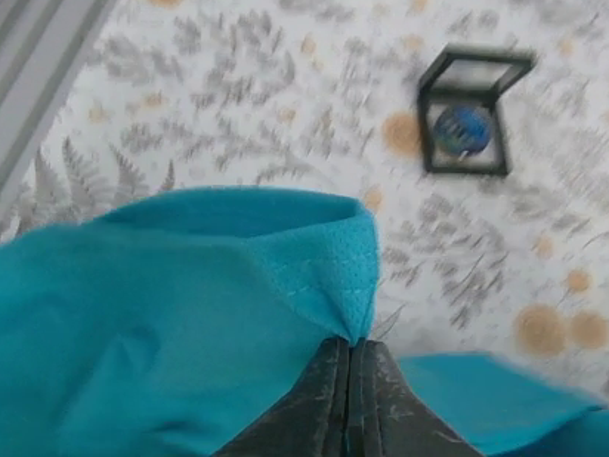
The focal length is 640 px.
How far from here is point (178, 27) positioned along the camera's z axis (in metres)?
0.514

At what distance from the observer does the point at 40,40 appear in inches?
19.94

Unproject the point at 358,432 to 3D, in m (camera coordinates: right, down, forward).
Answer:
(0.008, 0.029, 0.087)

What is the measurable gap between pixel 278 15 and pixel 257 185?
156 mm

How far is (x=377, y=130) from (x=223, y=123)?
11.7 centimetres

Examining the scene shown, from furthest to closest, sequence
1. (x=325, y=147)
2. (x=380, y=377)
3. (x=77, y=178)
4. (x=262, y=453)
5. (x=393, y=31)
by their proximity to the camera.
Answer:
(x=393, y=31) → (x=325, y=147) → (x=77, y=178) → (x=380, y=377) → (x=262, y=453)

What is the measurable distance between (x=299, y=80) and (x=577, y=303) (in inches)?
10.82

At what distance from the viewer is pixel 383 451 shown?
78 millimetres

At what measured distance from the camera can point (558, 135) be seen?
52.1 cm

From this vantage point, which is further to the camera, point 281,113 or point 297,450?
point 281,113

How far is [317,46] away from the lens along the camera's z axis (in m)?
0.524

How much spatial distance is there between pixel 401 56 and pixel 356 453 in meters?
0.487

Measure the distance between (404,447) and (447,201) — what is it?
0.416 m

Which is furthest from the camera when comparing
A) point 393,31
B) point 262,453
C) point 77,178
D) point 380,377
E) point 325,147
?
point 393,31

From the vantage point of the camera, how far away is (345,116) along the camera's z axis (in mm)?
501

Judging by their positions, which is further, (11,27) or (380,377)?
(11,27)

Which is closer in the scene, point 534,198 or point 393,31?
point 534,198

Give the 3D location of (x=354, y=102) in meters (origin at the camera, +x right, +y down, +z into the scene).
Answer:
(0.040, -0.098, 0.507)

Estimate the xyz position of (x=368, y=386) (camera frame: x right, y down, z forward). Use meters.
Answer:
(0.011, 0.027, 0.105)

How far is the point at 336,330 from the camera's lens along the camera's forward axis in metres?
0.138

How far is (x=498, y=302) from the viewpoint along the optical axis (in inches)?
17.81

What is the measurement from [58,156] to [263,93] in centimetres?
15.3

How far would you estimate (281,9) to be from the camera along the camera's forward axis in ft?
1.756
